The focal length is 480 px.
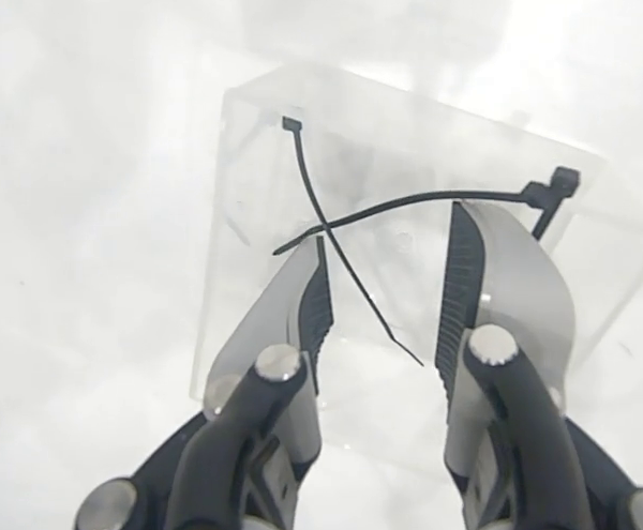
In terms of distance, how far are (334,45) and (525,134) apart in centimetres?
5.6

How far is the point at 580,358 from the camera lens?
0.153 meters

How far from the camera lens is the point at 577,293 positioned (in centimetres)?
14.2

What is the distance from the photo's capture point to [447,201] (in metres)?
0.135

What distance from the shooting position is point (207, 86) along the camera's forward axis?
138mm

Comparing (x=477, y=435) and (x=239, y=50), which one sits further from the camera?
(x=239, y=50)

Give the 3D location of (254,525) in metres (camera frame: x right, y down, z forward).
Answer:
(-0.009, 0.037, 0.072)

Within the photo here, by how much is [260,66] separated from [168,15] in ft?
0.091

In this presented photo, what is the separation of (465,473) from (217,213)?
11.2cm

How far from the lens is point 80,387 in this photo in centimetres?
22.7

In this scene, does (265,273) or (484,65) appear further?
(265,273)

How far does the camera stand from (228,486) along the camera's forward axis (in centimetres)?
7.3

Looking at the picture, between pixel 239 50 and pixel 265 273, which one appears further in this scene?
pixel 265 273

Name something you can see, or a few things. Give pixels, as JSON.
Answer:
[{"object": "shallow clear tray", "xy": [625, 244]}]

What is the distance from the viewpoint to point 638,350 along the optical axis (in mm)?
146

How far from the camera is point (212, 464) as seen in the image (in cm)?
7.4

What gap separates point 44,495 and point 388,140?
27.4cm

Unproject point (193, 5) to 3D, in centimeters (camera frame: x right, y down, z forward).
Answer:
(-3.3, -6.9, 12.8)
